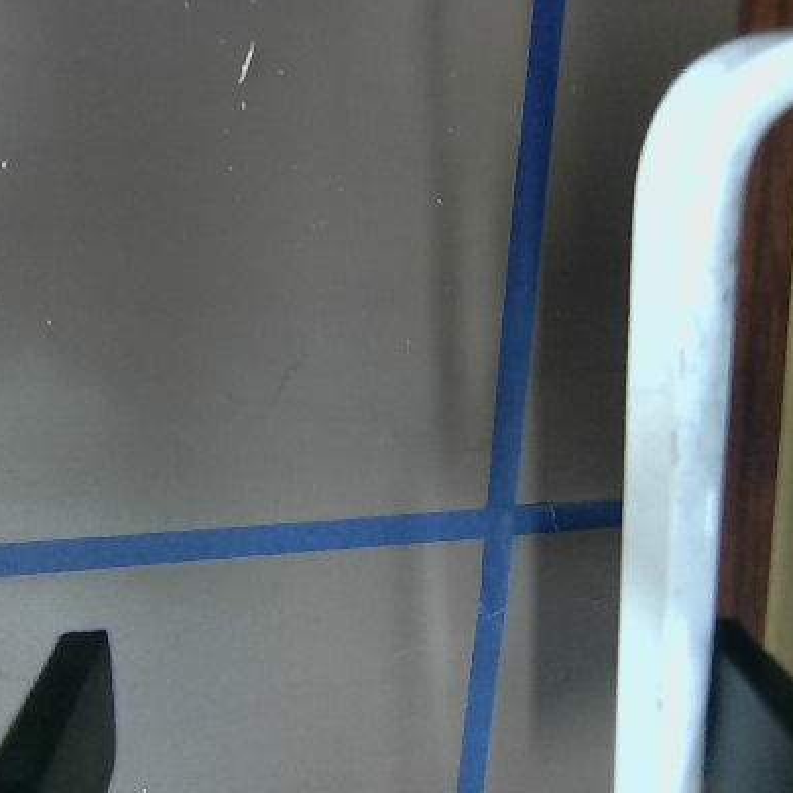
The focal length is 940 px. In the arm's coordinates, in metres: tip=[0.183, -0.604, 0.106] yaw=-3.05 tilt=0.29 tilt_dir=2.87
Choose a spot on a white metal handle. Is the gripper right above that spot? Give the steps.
White metal handle: pixel (680, 430)
Going straight down, the gripper lands at: (258, 432)
Offset right in the picture ≈ 0.026 m
Offset up in the picture ≈ 0.049 m
Picture right, in the arm's axes = (cos(yaw), sin(yaw)) = (cos(-3.05), sin(-3.05)) = (-0.996, -0.091)
Picture up, in the arm's axes = (-sin(yaw), cos(yaw)) = (0.091, -0.996)
Move = offset right × picture right + offset up × picture up = 0.026 × (-0.996, -0.091) + 0.049 × (0.091, -0.996) = (-0.021, -0.051) m
New position = tip + move = (0.183, -0.604) + (-0.021, -0.051) = (0.162, -0.655) m
Distance to move = √((-0.021)² + (-0.051)²) = 0.055 m
Lined up (within 0.02 m)? 0.055 ≥ 0.02, so no
